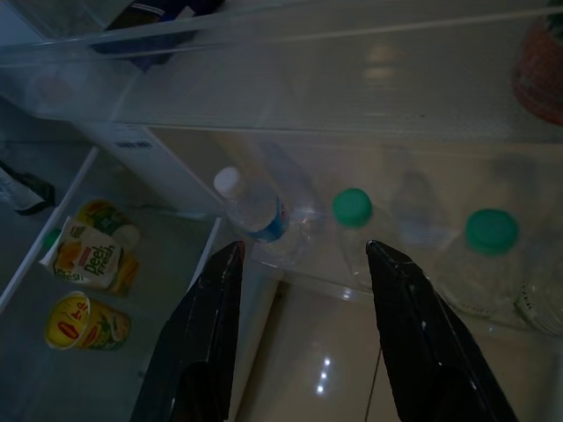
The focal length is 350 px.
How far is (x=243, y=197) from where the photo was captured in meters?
0.371

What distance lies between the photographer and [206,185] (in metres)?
0.471

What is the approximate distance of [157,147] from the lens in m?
0.469

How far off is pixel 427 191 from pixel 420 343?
0.324 meters

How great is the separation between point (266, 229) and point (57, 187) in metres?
0.337

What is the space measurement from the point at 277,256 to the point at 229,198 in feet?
0.434

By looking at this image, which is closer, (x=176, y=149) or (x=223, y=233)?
(x=176, y=149)

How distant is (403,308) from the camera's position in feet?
0.266

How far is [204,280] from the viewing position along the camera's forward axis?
86mm

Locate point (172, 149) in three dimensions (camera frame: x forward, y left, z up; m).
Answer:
(0.428, 0.131, 0.078)

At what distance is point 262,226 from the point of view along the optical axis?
0.394m

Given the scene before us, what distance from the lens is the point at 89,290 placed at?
0.576 meters

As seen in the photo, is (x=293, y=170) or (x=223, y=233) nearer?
(x=293, y=170)

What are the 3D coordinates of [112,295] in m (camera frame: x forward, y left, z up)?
(0.589, 0.283, -0.141)

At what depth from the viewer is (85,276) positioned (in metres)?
0.500

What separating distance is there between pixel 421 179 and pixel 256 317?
1.778 ft

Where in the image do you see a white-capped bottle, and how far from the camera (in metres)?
[251,207], 0.381 metres
